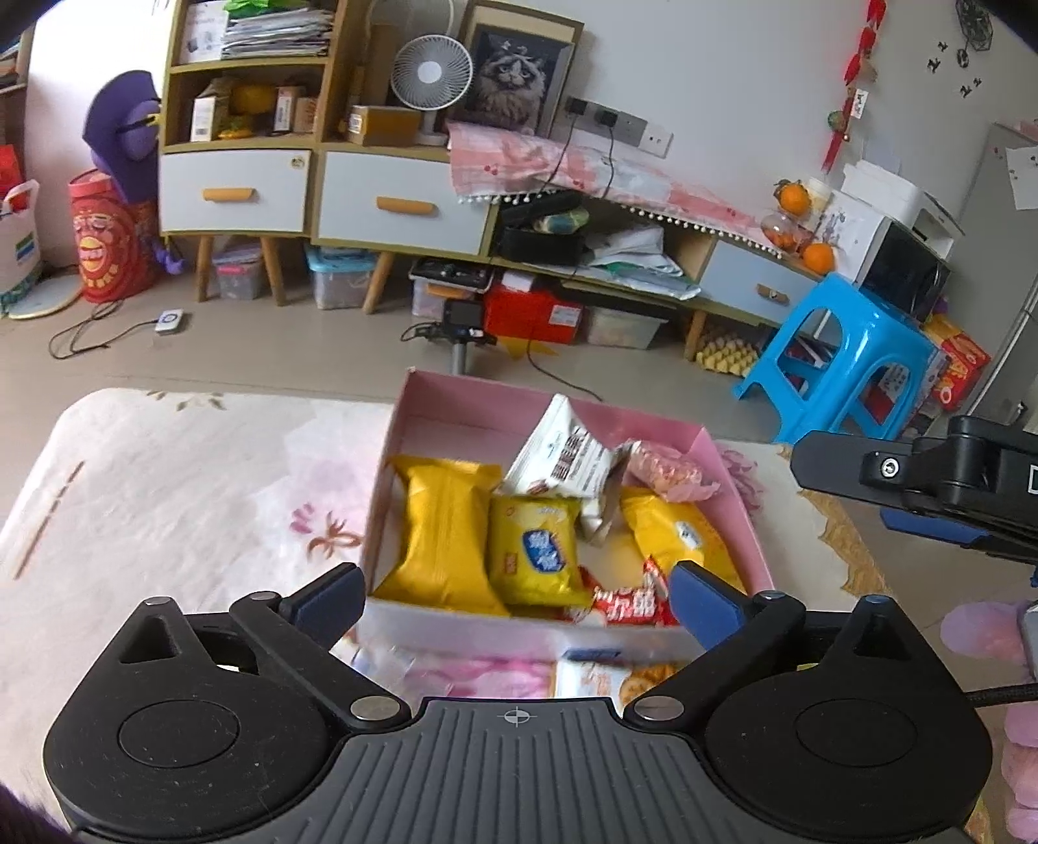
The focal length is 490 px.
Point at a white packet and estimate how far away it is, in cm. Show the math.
Pixel: (562, 455)
Edges: (526, 440), (604, 486)
Apparent size = sqrt((604 - 526)^2 + (486 - 440)^2) = 91 px
True size: about 6.2 cm
Distance from the camera = focal length * true size / apparent size = 490 * 6.2 / 91 = 33.4 cm
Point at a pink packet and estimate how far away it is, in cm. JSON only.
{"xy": [669, 471], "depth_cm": 32.9}
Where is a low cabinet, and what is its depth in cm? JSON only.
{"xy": [396, 208], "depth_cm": 89.4}
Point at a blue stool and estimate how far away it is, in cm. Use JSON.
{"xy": [837, 364], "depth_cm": 92.7}
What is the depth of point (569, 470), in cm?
30.6
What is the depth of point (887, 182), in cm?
94.6
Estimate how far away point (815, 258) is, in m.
1.171
